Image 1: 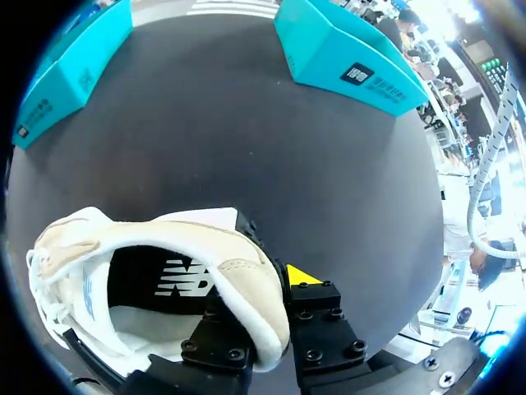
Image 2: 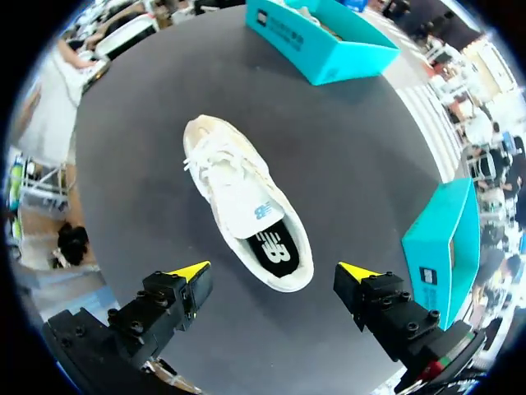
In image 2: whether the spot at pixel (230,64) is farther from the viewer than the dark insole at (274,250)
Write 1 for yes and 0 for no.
1

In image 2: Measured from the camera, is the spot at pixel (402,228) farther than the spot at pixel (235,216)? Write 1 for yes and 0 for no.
1

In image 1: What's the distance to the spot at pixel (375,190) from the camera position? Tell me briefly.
293 mm or so.

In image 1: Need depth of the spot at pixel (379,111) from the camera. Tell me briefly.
Around 347 mm.

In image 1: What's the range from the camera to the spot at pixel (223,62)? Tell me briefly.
It's roughly 222 mm from the lens.

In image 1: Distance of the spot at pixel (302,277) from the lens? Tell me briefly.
Looks like 103 mm.

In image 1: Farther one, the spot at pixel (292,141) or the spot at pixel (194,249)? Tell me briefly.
Farther: the spot at pixel (292,141)

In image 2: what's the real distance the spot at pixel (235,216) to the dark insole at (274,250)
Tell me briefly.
It comes to 87 mm.

